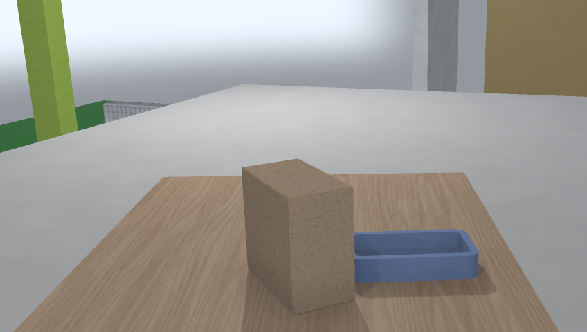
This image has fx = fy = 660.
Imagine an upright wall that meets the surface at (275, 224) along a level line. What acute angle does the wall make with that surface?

0°

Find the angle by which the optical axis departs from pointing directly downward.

75°

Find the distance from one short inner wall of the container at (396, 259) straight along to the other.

0.088 metres

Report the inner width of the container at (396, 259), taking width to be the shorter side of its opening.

0.044 metres

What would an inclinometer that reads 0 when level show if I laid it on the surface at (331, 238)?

90°

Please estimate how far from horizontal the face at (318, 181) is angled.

0°

